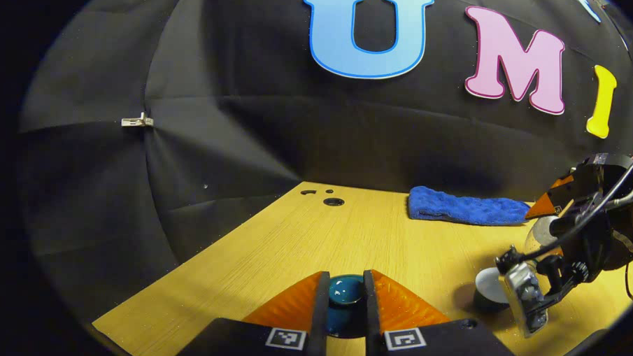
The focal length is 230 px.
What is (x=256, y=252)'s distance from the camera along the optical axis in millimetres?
332

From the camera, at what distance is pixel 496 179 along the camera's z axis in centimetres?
49.1

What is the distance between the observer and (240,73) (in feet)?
1.842

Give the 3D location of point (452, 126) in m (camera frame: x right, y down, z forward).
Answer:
(0.348, -0.151, 0.479)

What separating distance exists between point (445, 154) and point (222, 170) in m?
0.660

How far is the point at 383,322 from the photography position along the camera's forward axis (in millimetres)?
75

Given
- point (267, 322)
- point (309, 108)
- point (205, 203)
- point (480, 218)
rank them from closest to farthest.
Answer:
point (267, 322) → point (480, 218) → point (309, 108) → point (205, 203)

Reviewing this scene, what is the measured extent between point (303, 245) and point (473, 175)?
1.665ft

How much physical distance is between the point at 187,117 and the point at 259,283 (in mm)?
557

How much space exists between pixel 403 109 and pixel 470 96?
188 mm

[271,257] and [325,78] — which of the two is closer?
[271,257]

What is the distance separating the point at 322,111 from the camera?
0.569m

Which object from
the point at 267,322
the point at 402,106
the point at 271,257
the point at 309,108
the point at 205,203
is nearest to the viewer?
the point at 267,322

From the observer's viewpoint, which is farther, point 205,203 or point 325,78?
point 205,203

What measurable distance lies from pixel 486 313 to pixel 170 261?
79.1 cm

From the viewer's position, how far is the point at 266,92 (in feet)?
1.890

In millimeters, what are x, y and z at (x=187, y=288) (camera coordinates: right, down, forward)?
(-173, 163, 220)

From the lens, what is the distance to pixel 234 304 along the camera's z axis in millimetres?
211

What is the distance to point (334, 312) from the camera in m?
0.102

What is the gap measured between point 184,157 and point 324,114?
435 millimetres

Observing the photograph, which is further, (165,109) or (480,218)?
(165,109)

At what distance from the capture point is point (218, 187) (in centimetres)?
66.3

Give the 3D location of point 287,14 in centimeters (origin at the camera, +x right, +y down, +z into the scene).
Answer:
(-9.8, -50.0, 44.5)
